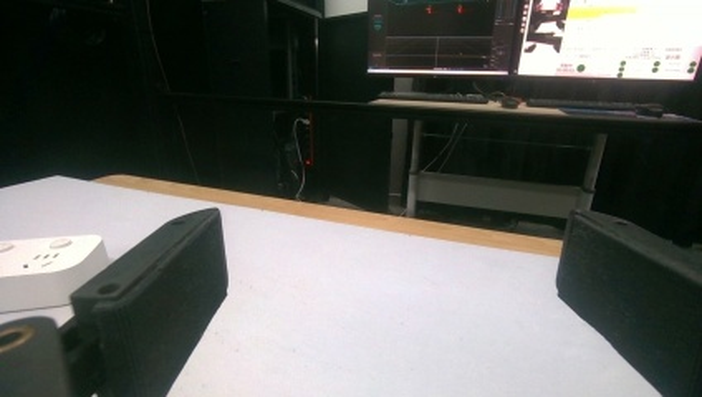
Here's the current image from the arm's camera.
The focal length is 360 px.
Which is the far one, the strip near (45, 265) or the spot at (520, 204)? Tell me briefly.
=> The spot at (520, 204) is the farther one.
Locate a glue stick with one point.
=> I can't answer that: there isn't a glue stick in the photo.
